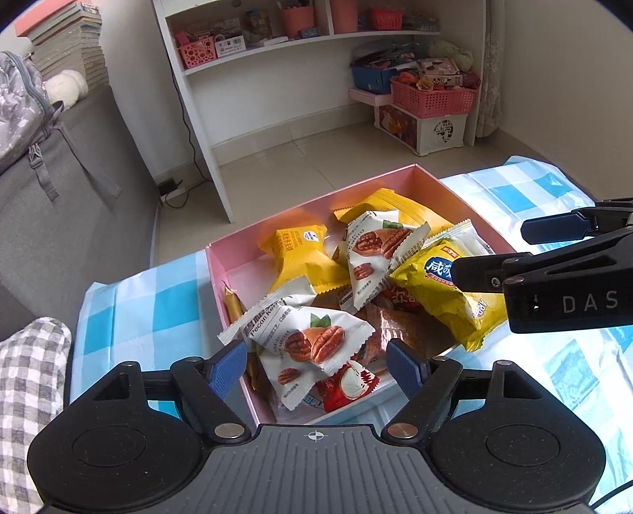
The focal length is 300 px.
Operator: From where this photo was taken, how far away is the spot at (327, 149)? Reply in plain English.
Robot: Its depth is about 1084 millimetres.
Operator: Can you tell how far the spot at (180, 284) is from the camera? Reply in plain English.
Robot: The depth is 307 millimetres.
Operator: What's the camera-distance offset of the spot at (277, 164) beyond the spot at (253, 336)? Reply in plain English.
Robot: Around 873 millimetres deeper.
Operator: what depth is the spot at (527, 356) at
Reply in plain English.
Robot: Roughly 205 millimetres.
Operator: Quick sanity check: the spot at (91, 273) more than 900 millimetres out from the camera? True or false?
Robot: false
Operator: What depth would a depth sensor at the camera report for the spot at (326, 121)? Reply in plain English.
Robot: 1154 millimetres.
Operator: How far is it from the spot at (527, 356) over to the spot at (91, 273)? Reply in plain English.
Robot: Best guess: 627 millimetres.
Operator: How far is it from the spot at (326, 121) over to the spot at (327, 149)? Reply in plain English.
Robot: Approximately 185 millimetres.
